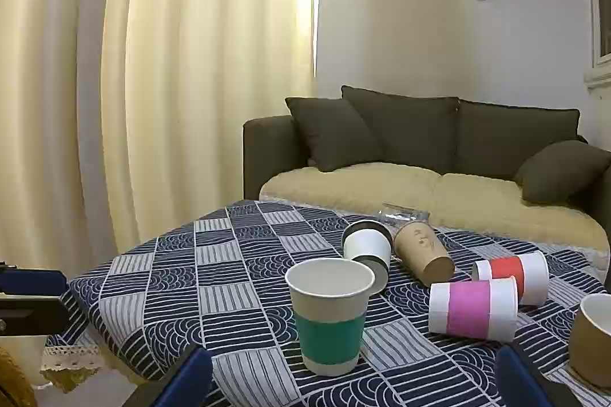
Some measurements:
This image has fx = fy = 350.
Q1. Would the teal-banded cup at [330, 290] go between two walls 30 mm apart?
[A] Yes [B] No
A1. B

